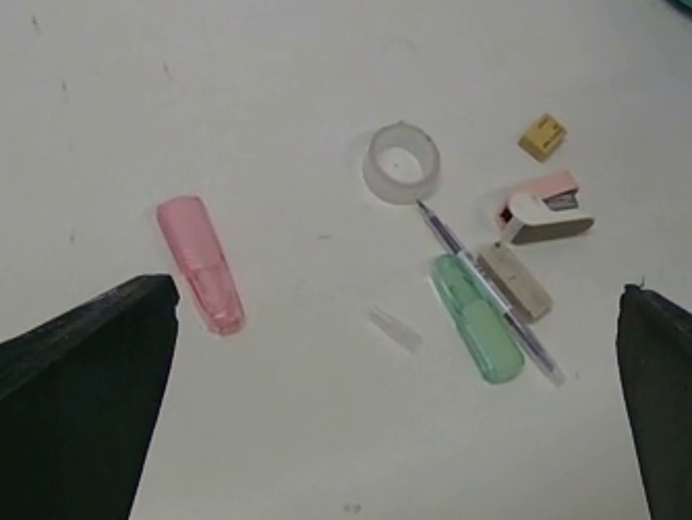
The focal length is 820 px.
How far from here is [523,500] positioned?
1.481ft

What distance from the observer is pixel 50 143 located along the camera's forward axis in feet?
1.60

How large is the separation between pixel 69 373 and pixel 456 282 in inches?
15.77

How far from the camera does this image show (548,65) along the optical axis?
0.62 meters

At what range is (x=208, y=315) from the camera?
45.5 cm

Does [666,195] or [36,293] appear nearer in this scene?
[36,293]

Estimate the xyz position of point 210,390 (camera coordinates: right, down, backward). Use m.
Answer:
(-0.070, 0.068, -0.441)

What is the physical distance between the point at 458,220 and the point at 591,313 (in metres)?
0.11

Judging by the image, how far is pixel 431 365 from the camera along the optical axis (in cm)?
47.7

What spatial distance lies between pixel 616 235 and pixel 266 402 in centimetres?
27.3

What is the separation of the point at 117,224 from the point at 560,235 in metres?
0.28

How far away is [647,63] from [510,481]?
386mm

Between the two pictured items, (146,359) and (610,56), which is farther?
(610,56)

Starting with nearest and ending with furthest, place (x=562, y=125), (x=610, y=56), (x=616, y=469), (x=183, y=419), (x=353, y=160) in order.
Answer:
(x=183, y=419), (x=616, y=469), (x=353, y=160), (x=562, y=125), (x=610, y=56)

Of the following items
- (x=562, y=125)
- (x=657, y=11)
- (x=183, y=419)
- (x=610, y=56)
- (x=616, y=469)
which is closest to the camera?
(x=183, y=419)

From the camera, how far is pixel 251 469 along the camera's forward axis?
1.402 feet

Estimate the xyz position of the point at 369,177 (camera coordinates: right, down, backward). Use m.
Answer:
(0.016, -0.054, -0.525)

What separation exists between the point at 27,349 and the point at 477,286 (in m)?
0.41

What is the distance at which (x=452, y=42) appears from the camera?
0.61m

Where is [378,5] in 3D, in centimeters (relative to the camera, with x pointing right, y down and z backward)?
(2.5, -19.4, -61.0)

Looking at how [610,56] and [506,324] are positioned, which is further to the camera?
[610,56]

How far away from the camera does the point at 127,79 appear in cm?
52.3

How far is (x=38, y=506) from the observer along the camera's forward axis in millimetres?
104
